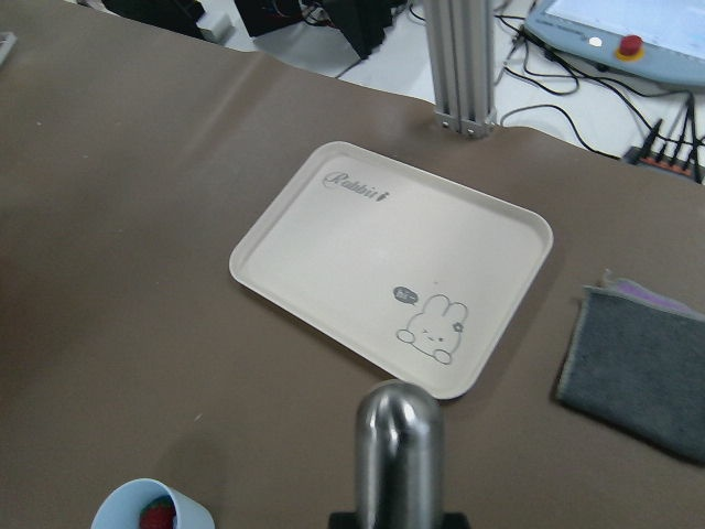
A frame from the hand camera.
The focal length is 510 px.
| the rod at (399,452) vs the spot at (587,464) farther | spot at (587,464) |
| the spot at (655,306) or the spot at (206,277) nearer camera | spot at (655,306) |
| measured distance the rod at (399,452) to the spot at (527,21) (millimetres) | 848 |
| the spot at (527,21) depth (from camera) (millimetres) | 800 |
| camera range to the spot at (382,336) (millimetres) | 507 |
| distance camera to the spot at (206,342) (millimetres) | 553 |
